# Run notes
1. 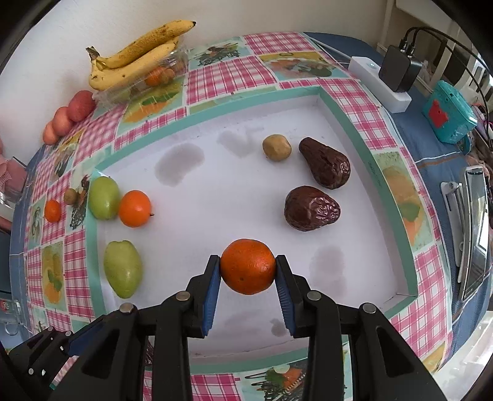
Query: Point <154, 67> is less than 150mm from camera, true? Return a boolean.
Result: False
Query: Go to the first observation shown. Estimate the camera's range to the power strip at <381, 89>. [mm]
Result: 177
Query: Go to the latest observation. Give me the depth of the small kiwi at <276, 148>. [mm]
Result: 156
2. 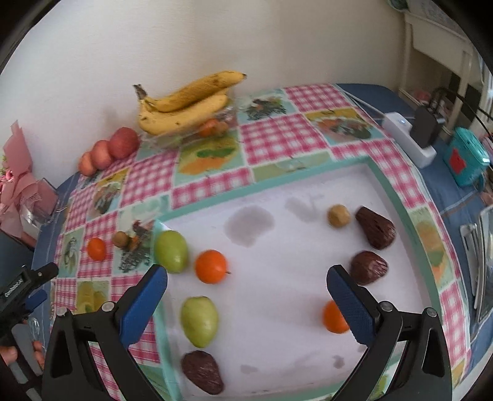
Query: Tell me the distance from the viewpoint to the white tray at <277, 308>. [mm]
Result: 170
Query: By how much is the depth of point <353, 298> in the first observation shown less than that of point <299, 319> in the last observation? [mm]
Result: 29
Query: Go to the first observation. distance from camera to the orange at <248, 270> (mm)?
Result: 105
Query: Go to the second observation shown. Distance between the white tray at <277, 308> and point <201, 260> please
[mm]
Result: 91
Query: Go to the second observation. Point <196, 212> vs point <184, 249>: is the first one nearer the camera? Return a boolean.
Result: False
